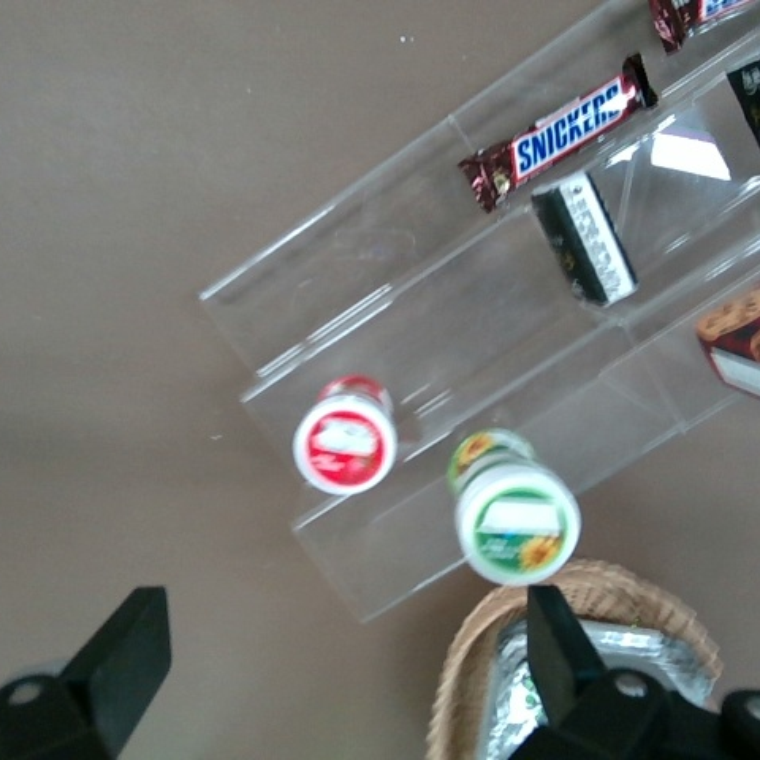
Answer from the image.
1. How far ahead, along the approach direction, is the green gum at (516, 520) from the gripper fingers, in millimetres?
Around 123 millimetres.
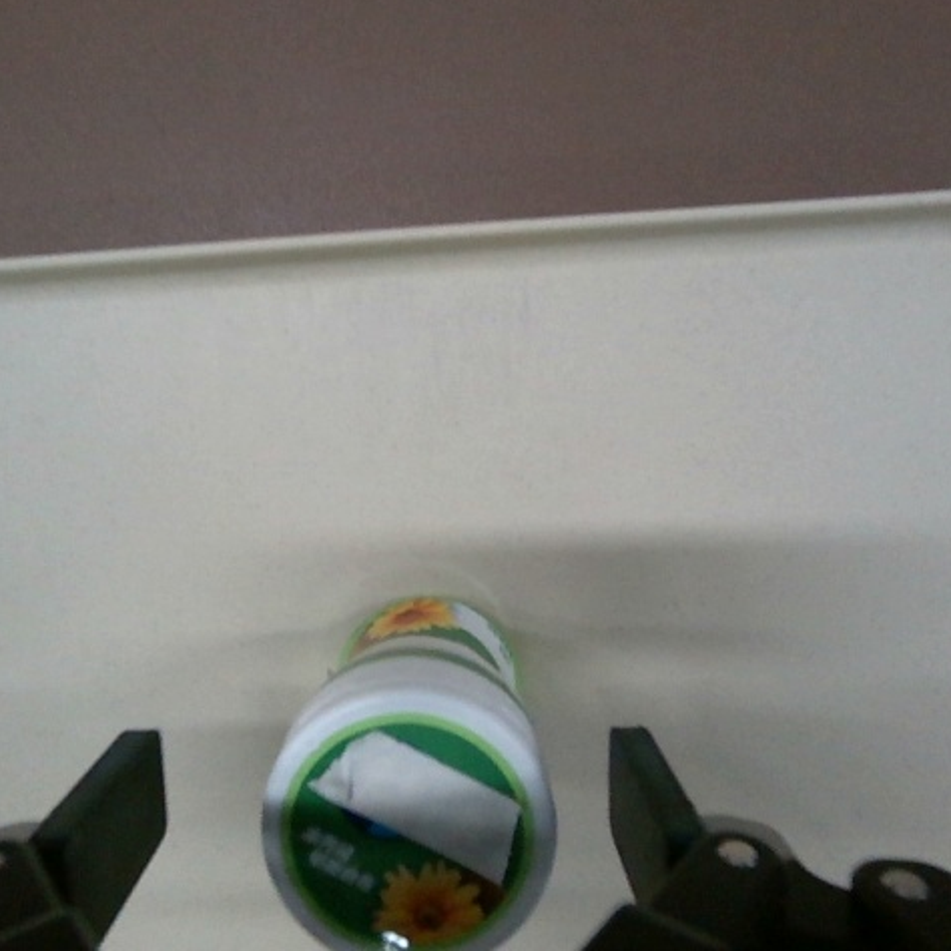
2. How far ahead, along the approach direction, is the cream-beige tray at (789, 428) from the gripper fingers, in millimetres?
Around 71 millimetres.
